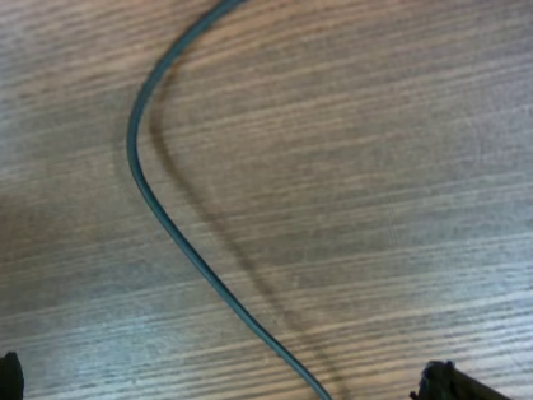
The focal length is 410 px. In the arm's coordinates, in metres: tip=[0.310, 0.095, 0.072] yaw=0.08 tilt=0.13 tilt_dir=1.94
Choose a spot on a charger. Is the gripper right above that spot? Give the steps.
Charger: at (200, 260)
Spot straight below the gripper: (229, 251)
Gap right in the image ≈ -0.011 m
Gap up in the image ≈ 0.001 m
Image right, in the arm's axes = (cos(yaw), sin(yaw)) = (cos(0.08), sin(0.08)) = (0.997, 0.080)
Image up, in the arm's axes = (-sin(yaw), cos(yaw)) = (-0.080, 0.997)
Move = gap right × image right + gap up × image up = -0.011 × (0.997, 0.080) + 0.001 × (-0.080, 0.997) = (-0.011, 0.000) m
Target = tip + move = (0.310, 0.095) + (-0.011, 0.000) = (0.299, 0.095) m
Length of the move = √((-0.011)² + 0.000²) = 0.011 m
Lined up (within 0.02 m)? 0.011 < 0.02, so yes
